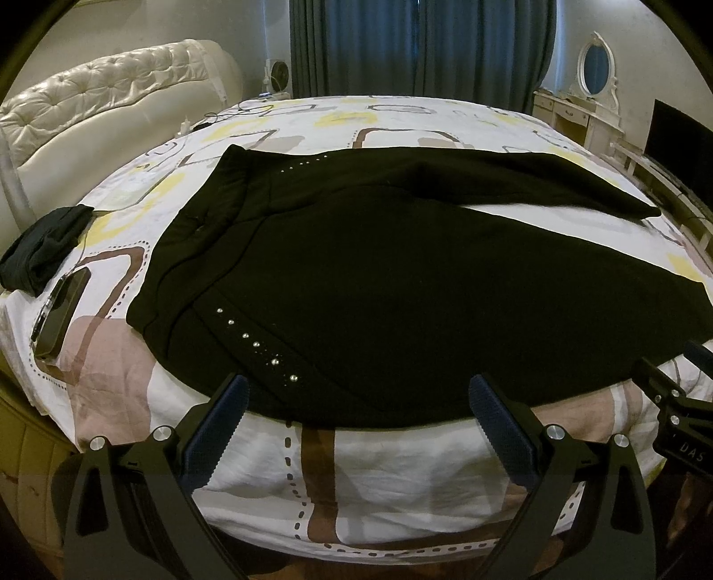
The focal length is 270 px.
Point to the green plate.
I don't see a green plate.
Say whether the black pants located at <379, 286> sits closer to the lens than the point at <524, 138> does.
Yes.
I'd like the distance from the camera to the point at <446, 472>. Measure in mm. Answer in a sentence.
That's 120 mm.
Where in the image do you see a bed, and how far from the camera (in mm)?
<392, 451>, 127 mm
